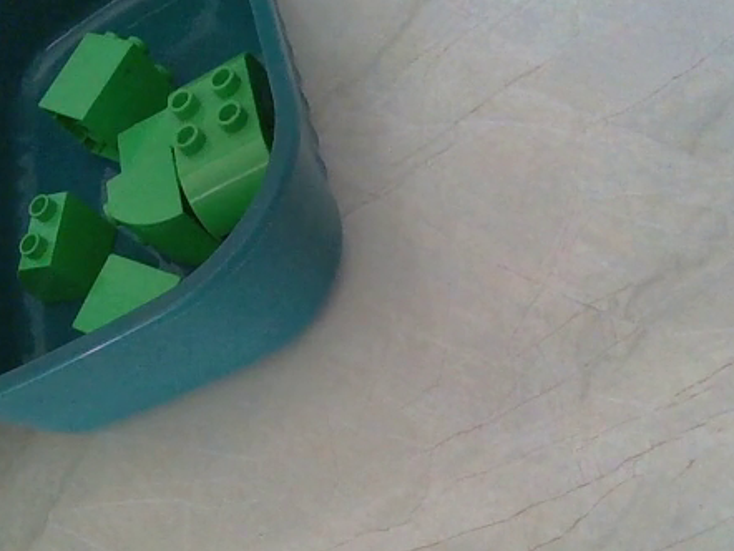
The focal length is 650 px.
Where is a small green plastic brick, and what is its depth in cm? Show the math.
Position in the image: (65, 248)
Endpoints: (52, 301), (77, 200)
Size in the image = sqrt((77 - 52)^2 + (301 - 200)^2) = 104 px
Physical size ≈ 4.2 cm
Distance from the camera = focal length * physical size / size in the image = 650 * 4.2 / 104 = 26.2 cm
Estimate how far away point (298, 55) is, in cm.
26.5
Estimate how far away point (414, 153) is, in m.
0.23
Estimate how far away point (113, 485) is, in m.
0.23
